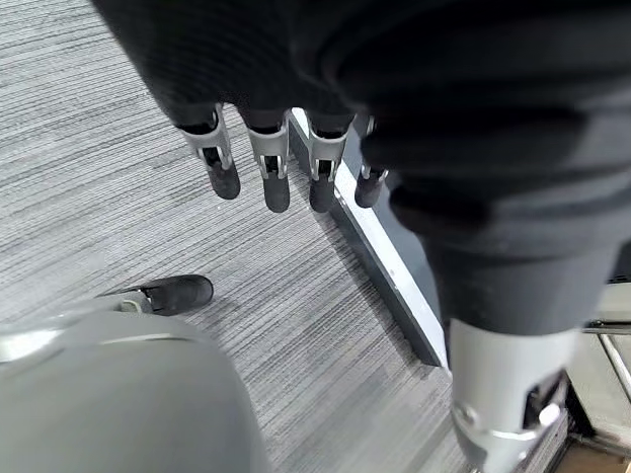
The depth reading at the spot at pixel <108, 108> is 22 inches.
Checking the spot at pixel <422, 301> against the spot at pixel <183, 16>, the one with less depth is the spot at pixel <183, 16>.
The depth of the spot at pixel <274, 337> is 23 inches.
